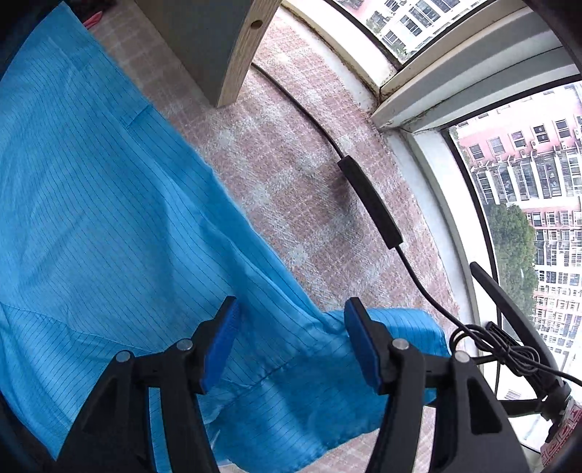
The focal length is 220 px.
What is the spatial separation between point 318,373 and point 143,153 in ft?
0.54

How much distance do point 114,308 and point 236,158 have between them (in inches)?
5.11

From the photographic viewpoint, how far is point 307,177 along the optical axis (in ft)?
0.52

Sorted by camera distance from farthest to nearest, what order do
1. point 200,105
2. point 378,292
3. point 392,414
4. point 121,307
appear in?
point 378,292 > point 200,105 > point 121,307 > point 392,414

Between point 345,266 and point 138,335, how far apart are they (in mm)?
152

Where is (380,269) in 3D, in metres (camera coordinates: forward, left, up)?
(0.176, -0.074, -0.023)

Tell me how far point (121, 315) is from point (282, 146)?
159 millimetres

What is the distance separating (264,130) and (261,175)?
37 millimetres

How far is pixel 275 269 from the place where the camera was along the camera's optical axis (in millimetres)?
118

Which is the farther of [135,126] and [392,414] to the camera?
[135,126]

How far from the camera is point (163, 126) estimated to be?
0.12m

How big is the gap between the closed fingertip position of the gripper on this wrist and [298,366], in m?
0.04

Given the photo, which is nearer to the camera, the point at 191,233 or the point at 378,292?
the point at 191,233

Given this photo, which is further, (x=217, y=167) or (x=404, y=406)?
(x=217, y=167)

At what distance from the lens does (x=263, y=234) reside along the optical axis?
0.15 metres

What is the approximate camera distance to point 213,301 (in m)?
0.11

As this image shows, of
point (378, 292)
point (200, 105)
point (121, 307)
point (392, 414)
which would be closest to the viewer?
point (392, 414)

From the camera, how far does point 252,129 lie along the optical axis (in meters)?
0.15

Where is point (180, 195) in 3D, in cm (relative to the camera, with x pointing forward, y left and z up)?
(11.5, 6.3, 2.7)

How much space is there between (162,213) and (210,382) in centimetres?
9.0

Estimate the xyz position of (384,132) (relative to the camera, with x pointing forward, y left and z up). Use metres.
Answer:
(0.176, -0.085, 0.101)

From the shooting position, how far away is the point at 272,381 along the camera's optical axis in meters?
0.11

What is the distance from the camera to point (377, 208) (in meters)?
0.15

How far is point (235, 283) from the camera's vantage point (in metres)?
0.11

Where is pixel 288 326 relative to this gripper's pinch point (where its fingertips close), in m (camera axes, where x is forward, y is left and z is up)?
(-0.022, 0.003, -0.006)

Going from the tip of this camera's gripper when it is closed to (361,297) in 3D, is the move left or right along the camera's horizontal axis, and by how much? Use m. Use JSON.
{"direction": "right", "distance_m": 0.055}

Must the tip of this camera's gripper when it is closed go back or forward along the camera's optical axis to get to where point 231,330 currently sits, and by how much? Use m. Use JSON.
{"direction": "back", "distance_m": 0.035}
